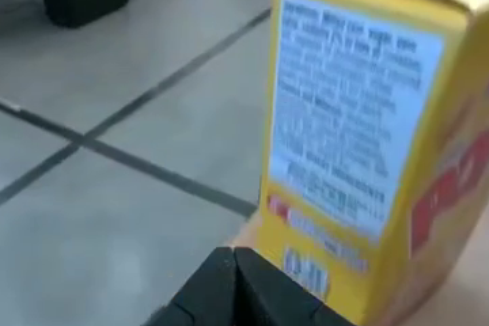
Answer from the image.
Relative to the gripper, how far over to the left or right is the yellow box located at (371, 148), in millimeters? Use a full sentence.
The lateral offset of the yellow box located at (371, 148) from the gripper fingertips is 26 millimeters right.

